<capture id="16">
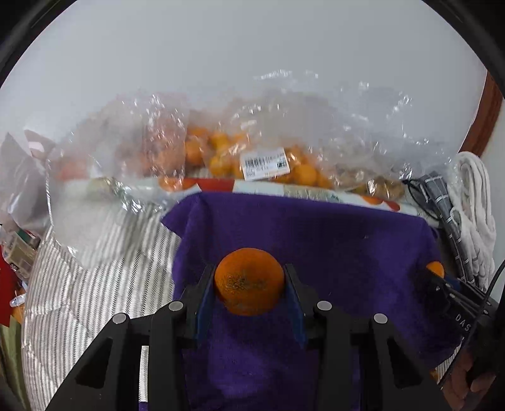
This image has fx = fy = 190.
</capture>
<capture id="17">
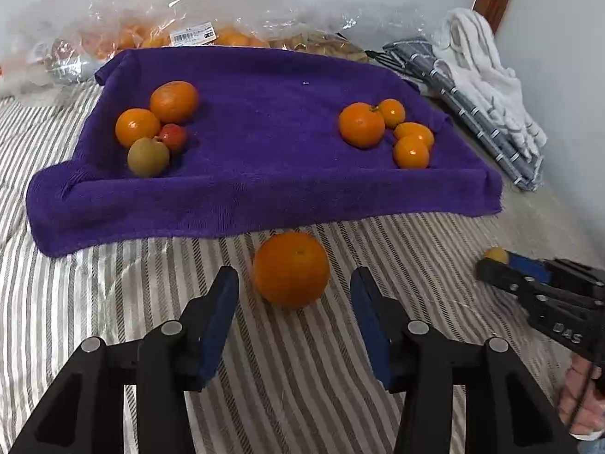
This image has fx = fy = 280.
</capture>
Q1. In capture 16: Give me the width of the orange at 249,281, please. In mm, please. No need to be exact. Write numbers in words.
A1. Thirty-seven millimetres.

